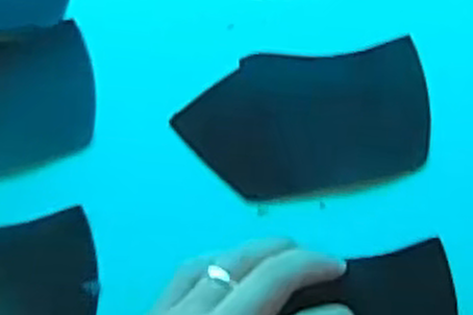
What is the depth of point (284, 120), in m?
0.430
